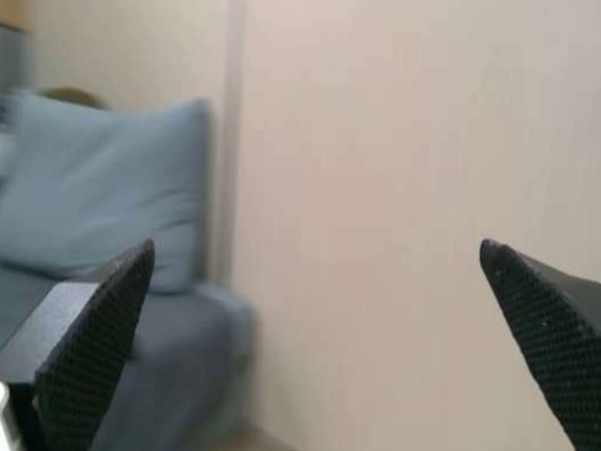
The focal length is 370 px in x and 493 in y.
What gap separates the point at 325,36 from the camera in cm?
79.2

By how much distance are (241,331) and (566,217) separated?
0.67 metres

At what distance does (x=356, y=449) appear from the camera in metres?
0.87

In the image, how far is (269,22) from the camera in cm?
86.5

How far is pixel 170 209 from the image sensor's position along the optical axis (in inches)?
37.53

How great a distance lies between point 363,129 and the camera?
2.533 feet

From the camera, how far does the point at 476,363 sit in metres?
0.70

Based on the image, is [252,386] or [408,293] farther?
[252,386]

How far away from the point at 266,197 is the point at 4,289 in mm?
629

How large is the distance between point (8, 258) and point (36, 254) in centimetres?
10.0

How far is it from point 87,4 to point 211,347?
1.04 metres

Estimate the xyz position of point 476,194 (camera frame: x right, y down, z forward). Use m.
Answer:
(0.306, -0.040, 0.672)

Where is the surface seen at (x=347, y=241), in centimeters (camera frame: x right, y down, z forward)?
(10.0, 2.6, 82.3)

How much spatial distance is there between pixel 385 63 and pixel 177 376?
60.9cm

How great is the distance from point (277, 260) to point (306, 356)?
18.8cm

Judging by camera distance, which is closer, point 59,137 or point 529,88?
point 529,88

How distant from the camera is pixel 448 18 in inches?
26.05

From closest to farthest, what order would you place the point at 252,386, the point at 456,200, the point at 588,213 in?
the point at 588,213, the point at 456,200, the point at 252,386

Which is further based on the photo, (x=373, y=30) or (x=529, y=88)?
(x=373, y=30)

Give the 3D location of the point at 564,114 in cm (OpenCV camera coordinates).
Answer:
(40.0, -12.7, 59.2)

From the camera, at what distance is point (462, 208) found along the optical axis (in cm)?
68.7

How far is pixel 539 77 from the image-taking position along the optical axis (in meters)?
0.60

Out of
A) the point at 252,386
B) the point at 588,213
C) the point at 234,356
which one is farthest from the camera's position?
the point at 252,386
